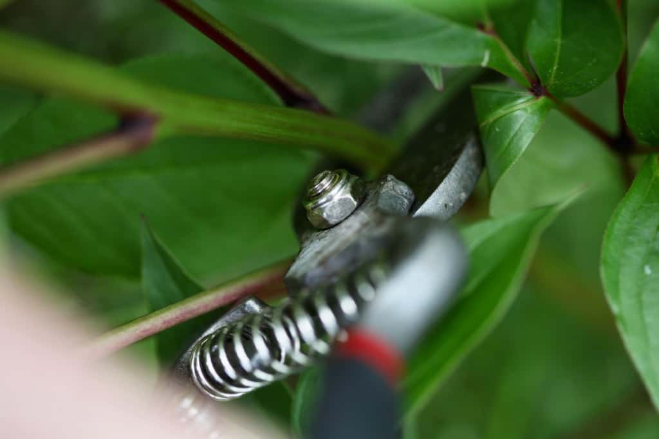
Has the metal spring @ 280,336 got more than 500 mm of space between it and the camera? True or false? False
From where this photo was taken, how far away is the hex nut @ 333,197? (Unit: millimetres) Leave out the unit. 207
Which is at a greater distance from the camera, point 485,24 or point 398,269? point 485,24
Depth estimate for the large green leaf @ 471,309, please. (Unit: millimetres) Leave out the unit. 202
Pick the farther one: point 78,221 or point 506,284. point 78,221
